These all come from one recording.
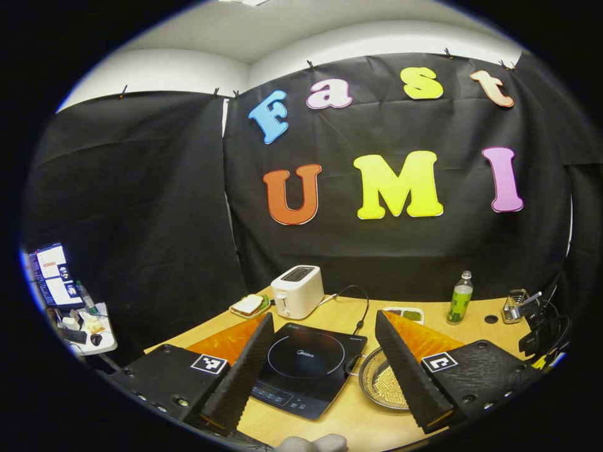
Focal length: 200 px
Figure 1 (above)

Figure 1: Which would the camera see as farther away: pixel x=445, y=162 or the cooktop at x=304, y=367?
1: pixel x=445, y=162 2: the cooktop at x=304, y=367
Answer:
1
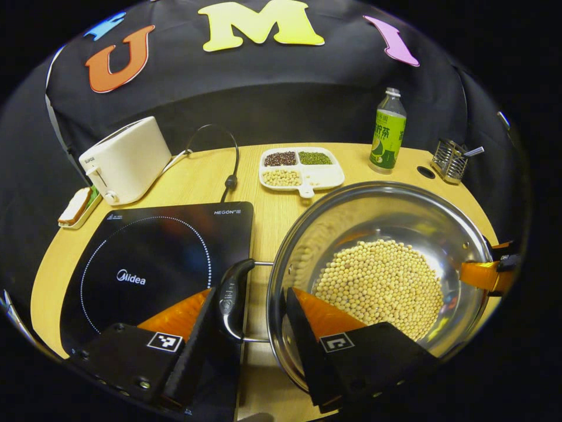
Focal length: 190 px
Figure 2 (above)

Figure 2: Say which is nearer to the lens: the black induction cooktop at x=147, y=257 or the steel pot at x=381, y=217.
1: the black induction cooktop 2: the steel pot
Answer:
1
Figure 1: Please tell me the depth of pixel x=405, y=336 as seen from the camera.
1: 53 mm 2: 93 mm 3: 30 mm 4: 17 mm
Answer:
2
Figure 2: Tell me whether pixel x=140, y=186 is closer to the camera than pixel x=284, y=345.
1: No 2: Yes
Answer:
1
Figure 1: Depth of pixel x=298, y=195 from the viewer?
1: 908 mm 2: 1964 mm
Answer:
1
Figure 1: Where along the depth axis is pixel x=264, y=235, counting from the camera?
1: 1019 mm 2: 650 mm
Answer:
1
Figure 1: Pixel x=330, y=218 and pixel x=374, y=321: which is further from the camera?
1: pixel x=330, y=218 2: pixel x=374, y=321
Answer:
1
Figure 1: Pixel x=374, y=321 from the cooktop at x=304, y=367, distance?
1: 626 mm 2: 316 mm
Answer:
2
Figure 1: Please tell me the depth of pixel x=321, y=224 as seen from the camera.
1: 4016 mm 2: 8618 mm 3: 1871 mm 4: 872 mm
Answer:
4
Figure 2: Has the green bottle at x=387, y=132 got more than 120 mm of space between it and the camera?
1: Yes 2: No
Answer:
1
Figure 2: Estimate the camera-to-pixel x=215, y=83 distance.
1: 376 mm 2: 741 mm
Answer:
1
